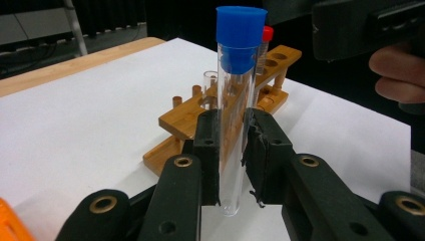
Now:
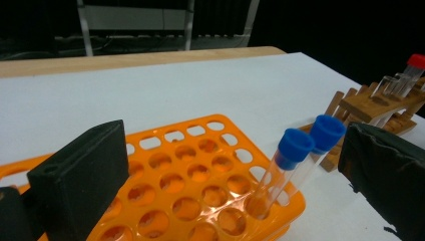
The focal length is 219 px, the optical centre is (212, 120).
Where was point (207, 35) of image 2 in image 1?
[107, 30]
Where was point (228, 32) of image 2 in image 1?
[129, 22]
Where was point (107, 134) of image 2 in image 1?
on the gripper
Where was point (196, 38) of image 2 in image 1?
[95, 36]
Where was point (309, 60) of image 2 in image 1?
[186, 45]
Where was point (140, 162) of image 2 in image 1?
out of view
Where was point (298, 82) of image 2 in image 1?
[168, 79]
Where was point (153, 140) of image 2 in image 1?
out of view
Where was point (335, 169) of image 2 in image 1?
hidden
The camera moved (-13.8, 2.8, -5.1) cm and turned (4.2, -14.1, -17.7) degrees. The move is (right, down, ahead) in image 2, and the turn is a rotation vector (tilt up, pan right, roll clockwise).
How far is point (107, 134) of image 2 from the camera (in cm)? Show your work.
Same point in image 1: it moves with the camera, so can't triangulate
Estimated depth ≈ 7.3 cm
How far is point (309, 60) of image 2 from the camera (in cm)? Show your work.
Same point in image 1: (186, 45)
Lens distortion: small
With the camera's turn undone = (186, 45) rotated by (-4.2, 14.1, 17.7) degrees = (261, 65)
Disparity in x = 261 - 309 = -48 px
Pixels from centre = 261 - 212 = 49 px
Depth = (focal length · move right - pixels from centre · move ahead) / disparity = (219 · (-13.8) - 49 · (-5.1)) / (-48) = (-3022.2 - (-249.9)) / (-48) = -2772.3 / (-48) = 57.8 cm
